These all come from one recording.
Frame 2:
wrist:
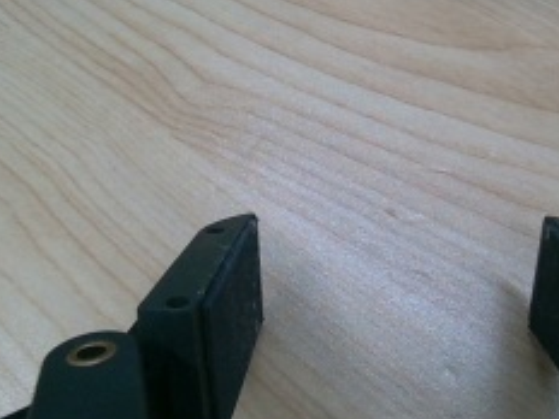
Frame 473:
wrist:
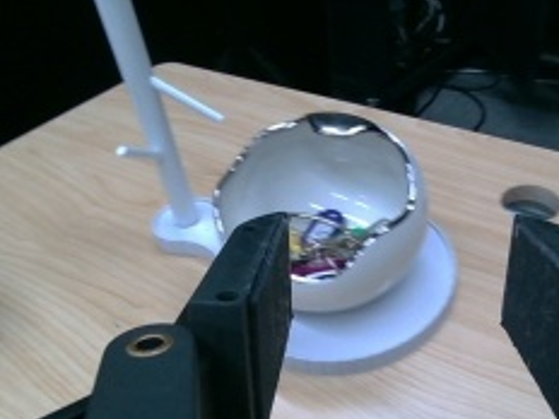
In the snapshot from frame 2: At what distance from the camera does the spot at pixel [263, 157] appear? about 13.0 cm
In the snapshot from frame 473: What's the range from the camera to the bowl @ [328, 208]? about 39.7 cm
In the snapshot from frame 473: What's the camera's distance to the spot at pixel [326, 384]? about 32.0 cm
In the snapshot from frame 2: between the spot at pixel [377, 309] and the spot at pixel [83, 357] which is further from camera the spot at pixel [377, 309]
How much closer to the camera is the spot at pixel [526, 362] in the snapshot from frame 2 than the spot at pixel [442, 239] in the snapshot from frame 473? 28.5 cm
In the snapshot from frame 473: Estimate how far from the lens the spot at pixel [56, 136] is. about 64.6 cm
